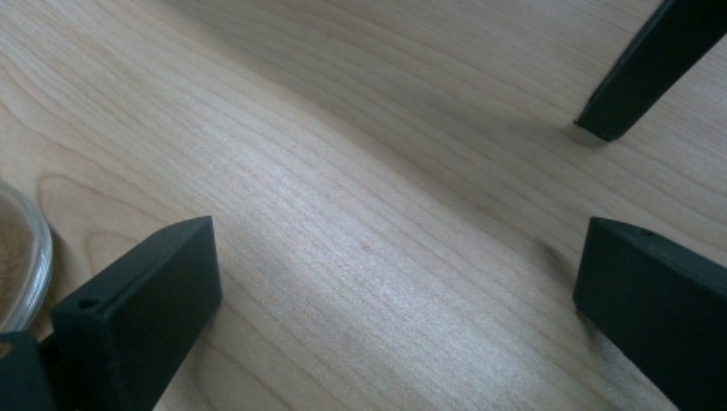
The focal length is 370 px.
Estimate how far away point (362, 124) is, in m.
0.119
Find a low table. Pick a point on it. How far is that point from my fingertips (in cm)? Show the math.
Where the fingertips would meet: pixel (392, 227), depth ≈ 11.2 cm
Low table: pixel (643, 65), depth ≈ 9.2 cm
Forward = object depth - fingertip depth = 9.2 - 11.2 = -2.0 cm
Right of the fingertips ≈ 6.1 cm
Down from the fingertips ≈ -4.1 cm
Straight-line distance = √(forward² + right² + down²) = √((-2.0)² + 6.1² + (-4.1)²) = 7.6 cm
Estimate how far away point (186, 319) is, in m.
0.069
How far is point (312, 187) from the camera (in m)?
0.109
